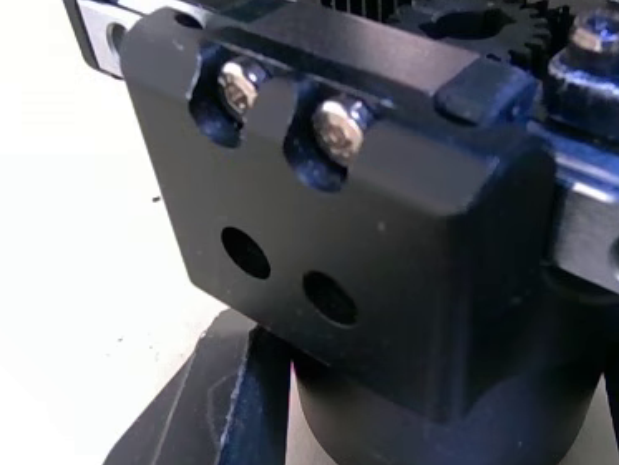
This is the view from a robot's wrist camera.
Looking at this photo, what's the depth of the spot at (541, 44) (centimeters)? Estimated at 6 centimeters.
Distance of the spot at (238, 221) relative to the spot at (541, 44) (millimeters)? My estimate is 35 millimeters.
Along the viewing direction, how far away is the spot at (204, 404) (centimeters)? Roughly 7 centimeters.
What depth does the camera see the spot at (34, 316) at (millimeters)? Its depth is about 123 millimeters.
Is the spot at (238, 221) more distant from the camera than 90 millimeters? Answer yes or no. No.
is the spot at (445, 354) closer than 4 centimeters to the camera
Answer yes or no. No.
